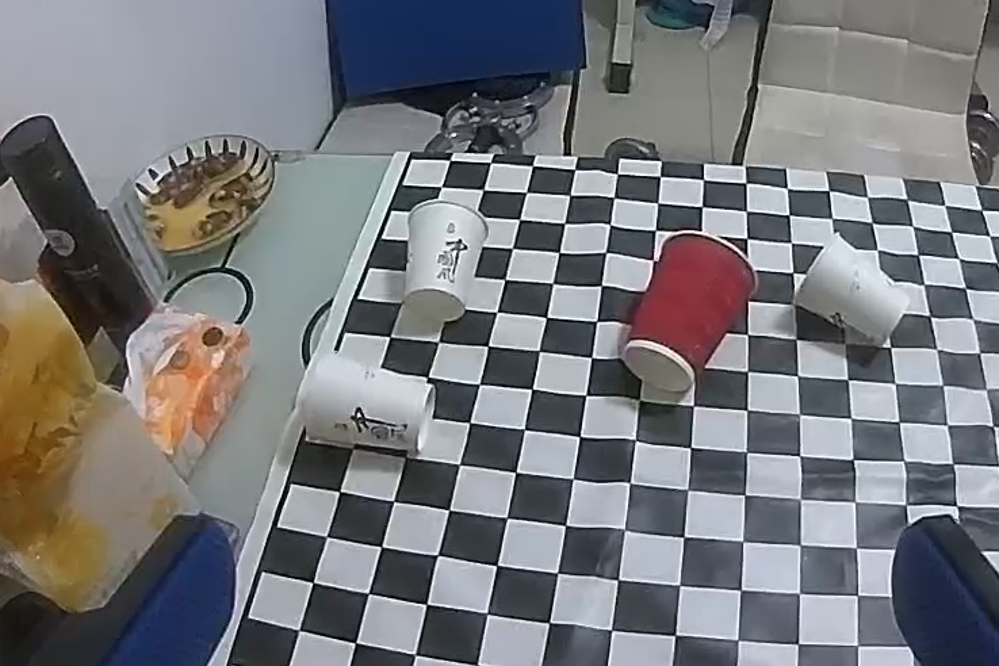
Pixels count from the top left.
If the red paper cup at <686, 312> is to end up where the white paper cup at <849, 291> is now, must it go left or right in the camera view? Answer: Right
If the white paper cup at <849, 291> were turned to face the red paper cup at <686, 312>, would it be facing to the left or right in the photo? Answer: Left
